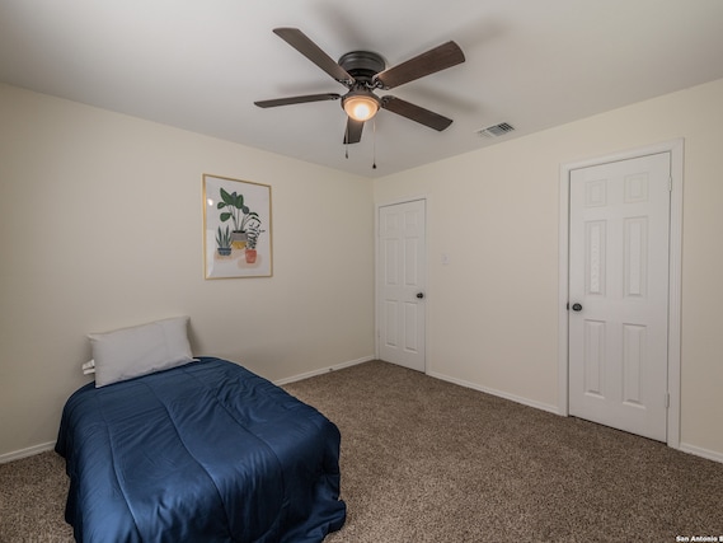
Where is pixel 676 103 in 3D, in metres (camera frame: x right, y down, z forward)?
(2.13, -1.13, 2.12)

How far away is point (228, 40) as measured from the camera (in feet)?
5.79

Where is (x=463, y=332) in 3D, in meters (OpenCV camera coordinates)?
(1.08, 0.64, 3.45)

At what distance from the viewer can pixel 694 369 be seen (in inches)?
82.6

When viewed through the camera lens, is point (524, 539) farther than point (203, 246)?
No

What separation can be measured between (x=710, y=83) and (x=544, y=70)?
113 cm

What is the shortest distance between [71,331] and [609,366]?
3.99 meters

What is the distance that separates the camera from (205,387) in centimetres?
221

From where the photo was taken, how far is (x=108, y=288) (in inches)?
103

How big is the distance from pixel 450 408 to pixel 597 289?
61.6 inches

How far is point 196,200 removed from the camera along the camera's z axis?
3.00 m

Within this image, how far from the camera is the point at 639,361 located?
2328 millimetres

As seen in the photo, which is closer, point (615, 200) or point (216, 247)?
point (615, 200)

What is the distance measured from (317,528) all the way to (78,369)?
6.92ft

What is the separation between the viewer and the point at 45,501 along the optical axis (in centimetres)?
190

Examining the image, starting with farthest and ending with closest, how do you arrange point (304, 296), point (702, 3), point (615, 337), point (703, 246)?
point (304, 296)
point (615, 337)
point (703, 246)
point (702, 3)

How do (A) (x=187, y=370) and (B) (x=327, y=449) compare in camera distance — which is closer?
(B) (x=327, y=449)

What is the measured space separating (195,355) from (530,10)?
336cm

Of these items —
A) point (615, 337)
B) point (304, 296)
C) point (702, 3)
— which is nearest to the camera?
point (702, 3)

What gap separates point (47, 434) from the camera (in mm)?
2420

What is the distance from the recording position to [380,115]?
2.56 meters

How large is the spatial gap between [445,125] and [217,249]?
2.24 m

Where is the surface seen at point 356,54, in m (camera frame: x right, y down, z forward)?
(-0.02, -1.16, 1.78)
